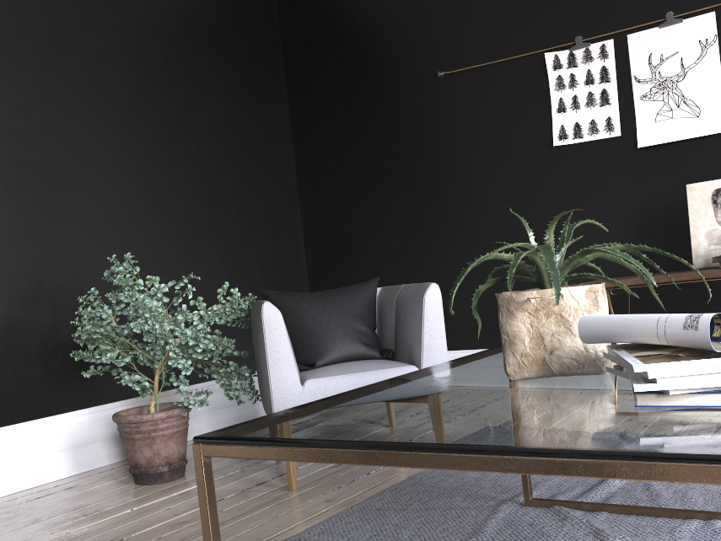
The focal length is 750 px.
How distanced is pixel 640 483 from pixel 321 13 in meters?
4.11

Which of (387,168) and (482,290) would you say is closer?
(482,290)

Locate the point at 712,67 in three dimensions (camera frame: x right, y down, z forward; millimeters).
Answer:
(1880, -1082, 4071)

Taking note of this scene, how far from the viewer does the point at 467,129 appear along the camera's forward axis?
4902mm

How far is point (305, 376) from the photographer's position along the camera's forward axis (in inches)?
127

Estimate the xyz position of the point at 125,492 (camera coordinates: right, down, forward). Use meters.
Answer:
(-1.07, 1.01, 3.36)

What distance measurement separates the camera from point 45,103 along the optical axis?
4.04m

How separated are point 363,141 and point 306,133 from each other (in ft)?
1.72

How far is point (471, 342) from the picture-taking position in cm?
494

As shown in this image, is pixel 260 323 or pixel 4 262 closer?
pixel 260 323

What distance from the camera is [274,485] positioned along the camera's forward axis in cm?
320

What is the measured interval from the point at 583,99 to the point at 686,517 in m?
2.86

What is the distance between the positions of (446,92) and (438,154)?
1.33 ft

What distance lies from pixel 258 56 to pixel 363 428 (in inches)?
185

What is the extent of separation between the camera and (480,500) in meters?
2.64

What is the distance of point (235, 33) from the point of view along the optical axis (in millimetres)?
5343

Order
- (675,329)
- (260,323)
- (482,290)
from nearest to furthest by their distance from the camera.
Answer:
(675,329) < (482,290) < (260,323)

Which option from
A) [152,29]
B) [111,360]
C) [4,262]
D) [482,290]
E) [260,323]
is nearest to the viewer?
[482,290]

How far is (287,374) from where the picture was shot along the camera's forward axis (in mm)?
3086

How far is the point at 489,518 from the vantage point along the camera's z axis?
2.42 metres

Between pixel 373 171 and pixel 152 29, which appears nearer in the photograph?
pixel 152 29

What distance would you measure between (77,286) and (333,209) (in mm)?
2070

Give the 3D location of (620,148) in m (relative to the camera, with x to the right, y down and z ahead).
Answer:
(1.49, -0.70, 4.36)
